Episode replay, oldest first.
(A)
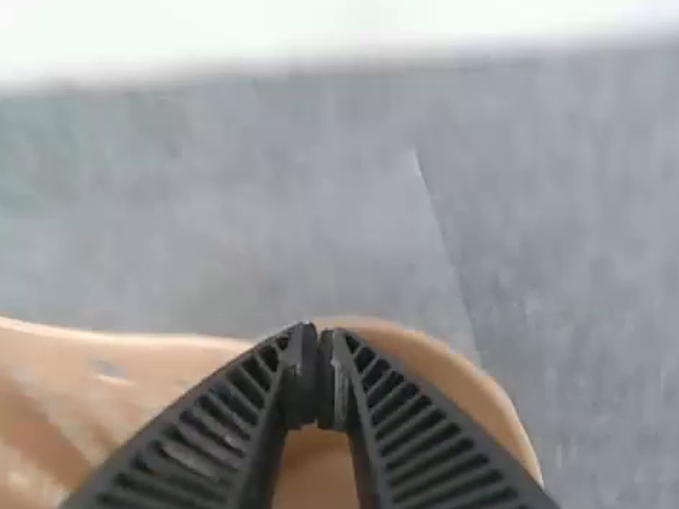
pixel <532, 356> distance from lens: 34.6 cm
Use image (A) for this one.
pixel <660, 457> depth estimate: 33.1 cm
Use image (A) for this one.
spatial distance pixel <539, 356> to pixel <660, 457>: 7.8 cm
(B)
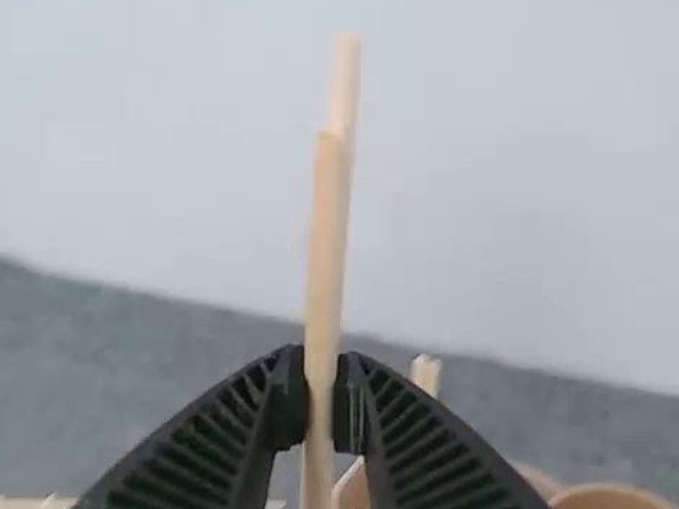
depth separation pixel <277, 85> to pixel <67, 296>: 8.1 cm
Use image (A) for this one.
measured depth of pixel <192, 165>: 38.2 cm
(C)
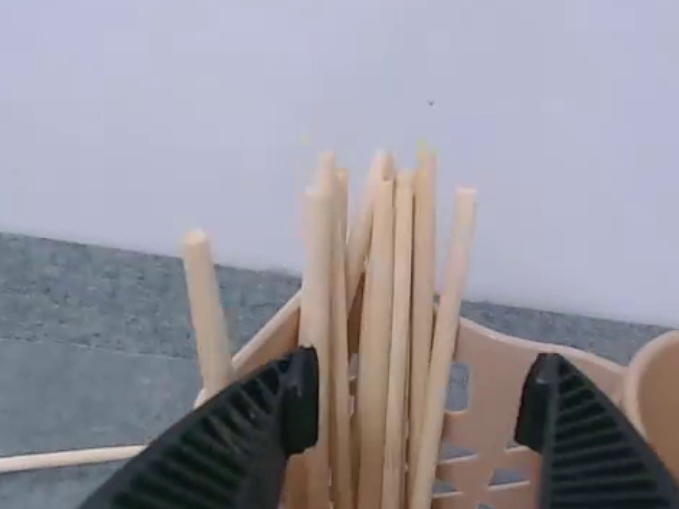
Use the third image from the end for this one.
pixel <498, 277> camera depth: 36.5 cm
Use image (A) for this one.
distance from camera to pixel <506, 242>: 37.6 cm
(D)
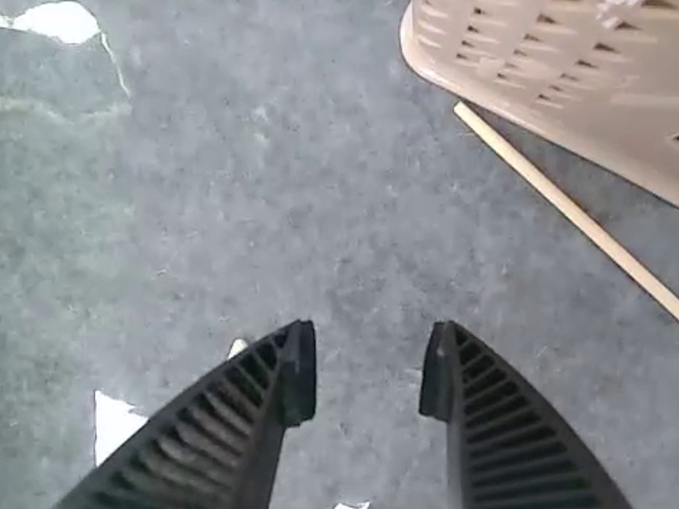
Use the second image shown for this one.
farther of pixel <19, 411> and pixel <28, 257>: pixel <28, 257>
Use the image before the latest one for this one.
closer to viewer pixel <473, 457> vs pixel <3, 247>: pixel <473, 457>
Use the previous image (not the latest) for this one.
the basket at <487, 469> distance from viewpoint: 17.5 cm
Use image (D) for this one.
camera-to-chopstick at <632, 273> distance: 24.9 cm
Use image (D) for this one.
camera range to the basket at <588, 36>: 15.2 cm
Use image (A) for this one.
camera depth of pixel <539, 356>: 34.6 cm
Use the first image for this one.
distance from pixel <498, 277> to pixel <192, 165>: 18.8 cm
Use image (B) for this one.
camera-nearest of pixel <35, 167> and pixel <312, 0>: pixel <312, 0>
